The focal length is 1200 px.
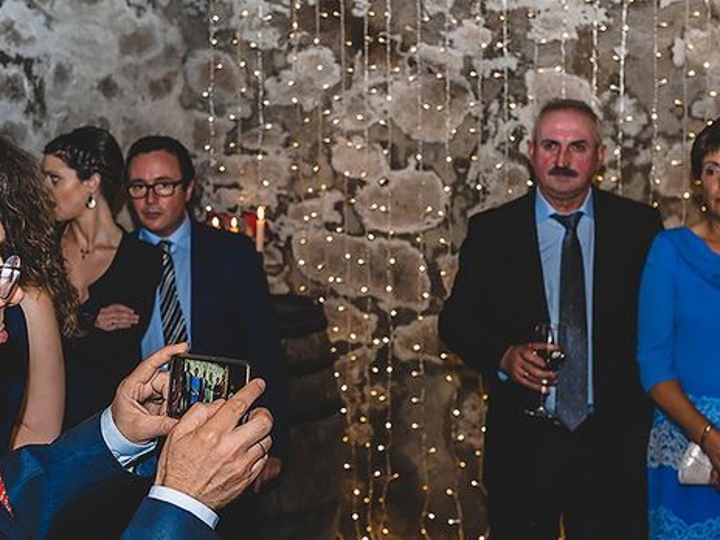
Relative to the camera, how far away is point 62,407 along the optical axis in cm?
264

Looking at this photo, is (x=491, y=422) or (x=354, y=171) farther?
(x=354, y=171)

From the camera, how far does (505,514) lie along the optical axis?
3502 mm

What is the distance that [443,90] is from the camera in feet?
15.0

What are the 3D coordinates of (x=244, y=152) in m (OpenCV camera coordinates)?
(-0.47, -0.48, 4.90)

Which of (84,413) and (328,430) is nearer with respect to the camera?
(84,413)

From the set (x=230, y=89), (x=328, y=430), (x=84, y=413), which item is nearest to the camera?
(x=84, y=413)

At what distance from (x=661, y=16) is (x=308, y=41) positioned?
136 centimetres

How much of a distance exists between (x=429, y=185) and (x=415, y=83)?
0.39m

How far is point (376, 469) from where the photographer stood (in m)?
4.71

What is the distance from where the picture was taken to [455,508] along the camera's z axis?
459 cm

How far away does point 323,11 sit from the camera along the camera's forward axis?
4718 mm

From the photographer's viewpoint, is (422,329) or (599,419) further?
(422,329)

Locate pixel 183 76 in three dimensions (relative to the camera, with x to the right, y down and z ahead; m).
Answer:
(-0.72, -0.79, 4.95)

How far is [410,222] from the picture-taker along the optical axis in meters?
4.63

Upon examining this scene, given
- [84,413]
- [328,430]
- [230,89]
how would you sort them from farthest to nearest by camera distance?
[230,89], [328,430], [84,413]

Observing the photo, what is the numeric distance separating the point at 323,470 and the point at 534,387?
121cm

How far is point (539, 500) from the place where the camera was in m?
3.46

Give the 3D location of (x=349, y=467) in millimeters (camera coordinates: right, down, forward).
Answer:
(-40, 780, 4734)

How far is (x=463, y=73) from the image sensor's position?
452 cm

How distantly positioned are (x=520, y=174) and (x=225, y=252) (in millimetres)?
1415

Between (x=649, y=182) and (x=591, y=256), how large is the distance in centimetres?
87

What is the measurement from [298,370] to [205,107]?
143 centimetres
